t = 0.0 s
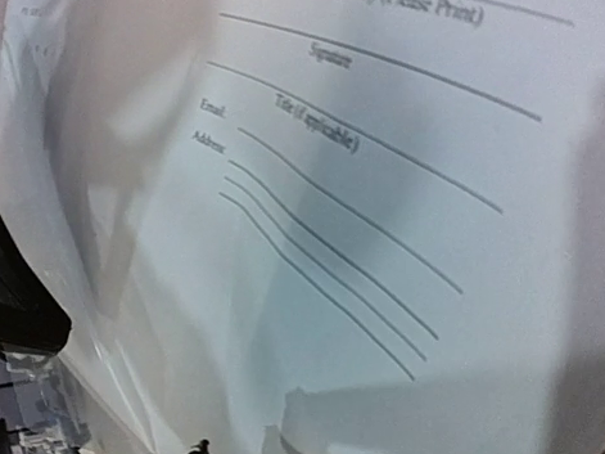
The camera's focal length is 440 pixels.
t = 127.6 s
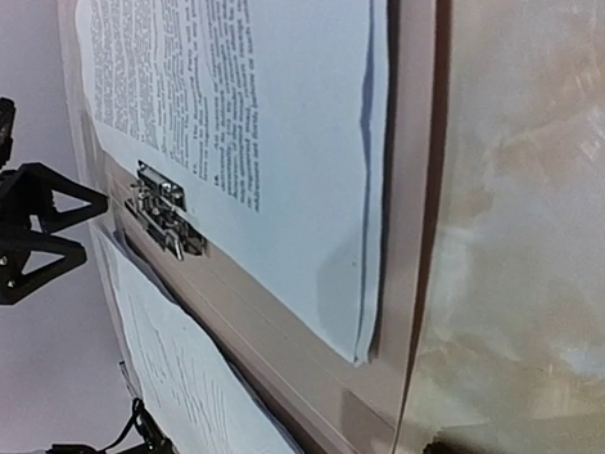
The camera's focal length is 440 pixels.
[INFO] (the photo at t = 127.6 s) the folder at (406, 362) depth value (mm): 95
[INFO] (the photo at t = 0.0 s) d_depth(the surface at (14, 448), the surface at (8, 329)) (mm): 2590
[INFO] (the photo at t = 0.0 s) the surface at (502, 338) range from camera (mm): 66
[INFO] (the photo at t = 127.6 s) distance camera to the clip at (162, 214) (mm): 217
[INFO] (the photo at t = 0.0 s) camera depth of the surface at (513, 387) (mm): 65
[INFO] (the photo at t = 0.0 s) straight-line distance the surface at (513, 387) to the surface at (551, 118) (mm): 44
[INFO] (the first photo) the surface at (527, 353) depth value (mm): 63
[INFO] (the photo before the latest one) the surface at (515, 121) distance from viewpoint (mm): 61
